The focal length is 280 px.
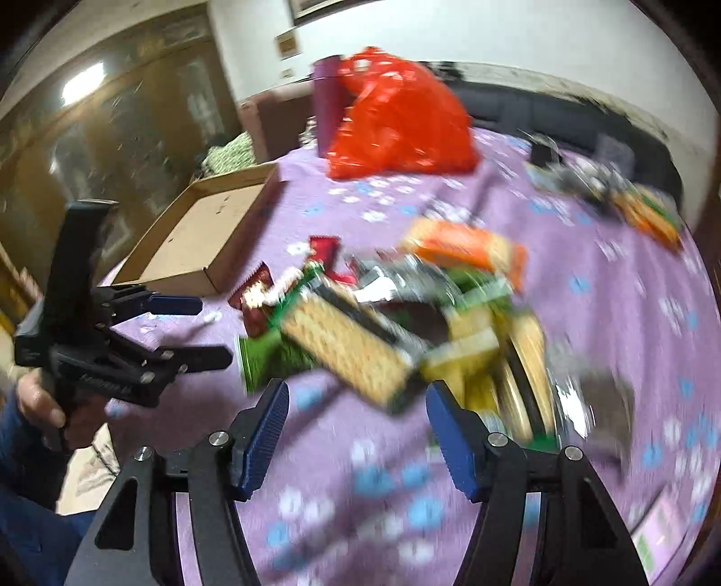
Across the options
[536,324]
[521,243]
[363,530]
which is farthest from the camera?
[521,243]

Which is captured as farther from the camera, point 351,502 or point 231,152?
point 231,152

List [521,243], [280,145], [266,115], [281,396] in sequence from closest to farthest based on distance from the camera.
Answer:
[281,396]
[521,243]
[266,115]
[280,145]

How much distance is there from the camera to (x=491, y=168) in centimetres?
35.7

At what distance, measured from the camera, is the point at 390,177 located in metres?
0.394

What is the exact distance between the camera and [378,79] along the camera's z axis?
12.60 inches

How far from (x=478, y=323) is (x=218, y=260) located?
25.9 centimetres

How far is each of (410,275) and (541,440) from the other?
0.138m

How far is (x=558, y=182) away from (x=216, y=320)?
1.686 ft

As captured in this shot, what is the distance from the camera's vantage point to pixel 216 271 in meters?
0.270

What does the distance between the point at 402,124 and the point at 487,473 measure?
1.422 feet

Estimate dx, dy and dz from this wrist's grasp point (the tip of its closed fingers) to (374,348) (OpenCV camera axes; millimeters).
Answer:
(10, -13, 39)

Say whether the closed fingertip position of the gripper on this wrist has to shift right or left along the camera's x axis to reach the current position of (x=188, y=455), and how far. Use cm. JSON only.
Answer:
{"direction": "left", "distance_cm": 5.2}

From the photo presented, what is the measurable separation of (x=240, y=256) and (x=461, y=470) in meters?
0.328

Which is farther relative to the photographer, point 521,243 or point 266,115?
point 266,115

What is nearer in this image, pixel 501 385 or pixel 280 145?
pixel 501 385

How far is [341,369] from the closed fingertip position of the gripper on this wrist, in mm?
44

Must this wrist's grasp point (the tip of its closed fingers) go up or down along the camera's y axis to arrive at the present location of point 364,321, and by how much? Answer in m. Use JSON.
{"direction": "up", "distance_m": 0.030}

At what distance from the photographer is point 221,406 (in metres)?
0.188

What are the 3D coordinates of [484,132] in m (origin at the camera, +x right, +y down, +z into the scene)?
(0.315, -0.440, 0.523)

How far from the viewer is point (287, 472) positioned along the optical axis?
152mm

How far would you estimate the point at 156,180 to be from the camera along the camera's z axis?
2233 millimetres

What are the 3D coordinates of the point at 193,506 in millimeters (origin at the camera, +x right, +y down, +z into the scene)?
(-37, 45, 43)

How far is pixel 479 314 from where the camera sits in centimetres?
15.9

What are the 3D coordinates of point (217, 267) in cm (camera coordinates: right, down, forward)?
(-15.1, -4.7, 27.2)

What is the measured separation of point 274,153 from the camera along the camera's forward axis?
1.318 m

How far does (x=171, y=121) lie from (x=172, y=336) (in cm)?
331.8
